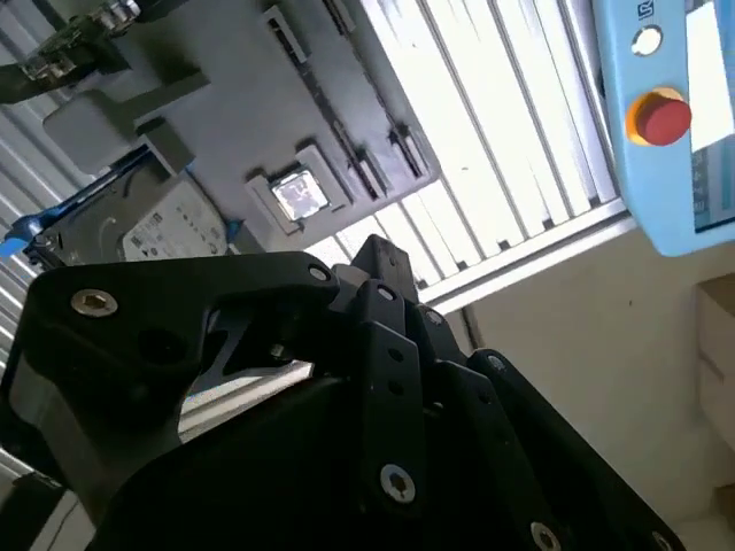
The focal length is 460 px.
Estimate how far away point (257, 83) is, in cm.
31.7
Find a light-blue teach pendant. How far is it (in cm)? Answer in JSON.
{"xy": [660, 69], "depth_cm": 28.8}
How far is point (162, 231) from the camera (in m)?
0.293
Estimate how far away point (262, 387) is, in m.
0.477
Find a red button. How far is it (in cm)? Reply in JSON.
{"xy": [660, 118], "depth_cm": 28.6}
